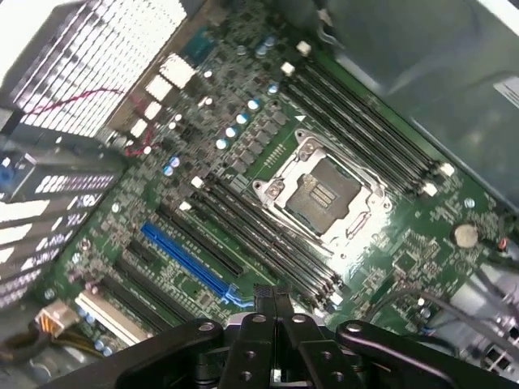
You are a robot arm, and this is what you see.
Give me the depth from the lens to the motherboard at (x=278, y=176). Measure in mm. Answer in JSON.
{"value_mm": 270}
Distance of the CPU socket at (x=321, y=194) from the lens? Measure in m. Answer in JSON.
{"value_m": 0.269}
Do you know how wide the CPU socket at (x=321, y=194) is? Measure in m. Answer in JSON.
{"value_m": 0.097}
